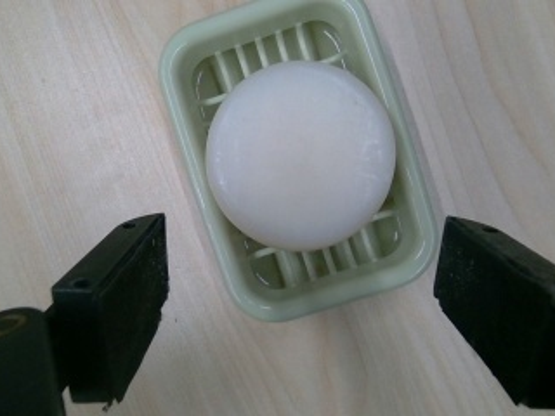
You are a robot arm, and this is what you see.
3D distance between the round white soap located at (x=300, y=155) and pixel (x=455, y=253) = 5.4 cm
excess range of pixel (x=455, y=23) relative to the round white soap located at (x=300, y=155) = 5.1 cm
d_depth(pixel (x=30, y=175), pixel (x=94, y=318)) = 11.9 cm
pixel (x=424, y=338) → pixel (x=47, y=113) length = 21.1 cm
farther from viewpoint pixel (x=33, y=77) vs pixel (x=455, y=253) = Pixel (x=33, y=77)
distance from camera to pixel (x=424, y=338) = 18.0 cm
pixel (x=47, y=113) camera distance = 18.0 cm
